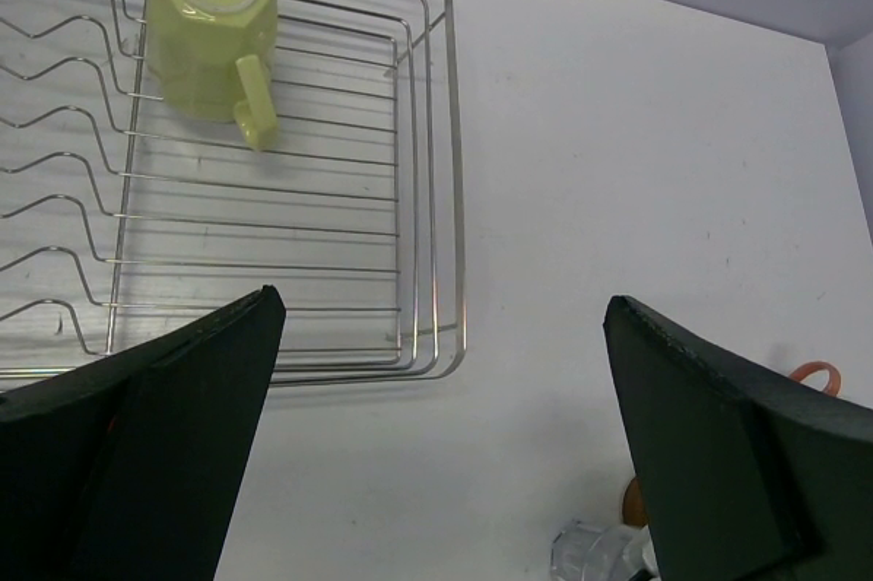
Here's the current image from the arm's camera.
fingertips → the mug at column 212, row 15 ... 26 centimeters.
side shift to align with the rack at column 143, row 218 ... Left: 23 centimeters.
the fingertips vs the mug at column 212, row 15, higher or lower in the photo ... Lower.
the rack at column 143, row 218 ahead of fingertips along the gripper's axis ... 18 centimeters.
